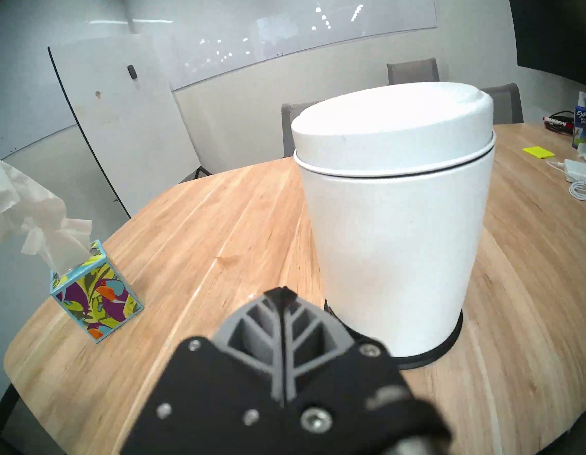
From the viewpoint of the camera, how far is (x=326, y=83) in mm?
2364

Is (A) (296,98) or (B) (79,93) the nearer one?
(B) (79,93)

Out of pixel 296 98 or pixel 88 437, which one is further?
pixel 296 98

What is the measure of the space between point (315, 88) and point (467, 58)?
4.813 feet

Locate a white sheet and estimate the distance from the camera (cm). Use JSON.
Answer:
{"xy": [58, 241], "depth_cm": 33.8}

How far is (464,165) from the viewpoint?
0.151 meters

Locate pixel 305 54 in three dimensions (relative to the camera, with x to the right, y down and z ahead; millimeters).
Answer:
(126, -1651, 2247)

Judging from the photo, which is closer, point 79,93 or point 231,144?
point 79,93

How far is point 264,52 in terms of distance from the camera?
2.288m

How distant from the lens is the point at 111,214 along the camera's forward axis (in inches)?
79.96

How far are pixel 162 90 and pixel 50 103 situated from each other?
110.5 cm

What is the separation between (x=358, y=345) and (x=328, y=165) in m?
0.129

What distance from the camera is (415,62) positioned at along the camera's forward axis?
6.685 feet

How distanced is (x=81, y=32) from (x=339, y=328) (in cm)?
304.2

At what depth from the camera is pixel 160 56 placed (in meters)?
2.418

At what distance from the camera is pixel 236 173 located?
1.013m

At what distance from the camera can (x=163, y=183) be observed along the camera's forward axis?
2.337 m

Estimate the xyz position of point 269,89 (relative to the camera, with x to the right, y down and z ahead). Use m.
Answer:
(-0.238, -1.416, 2.481)
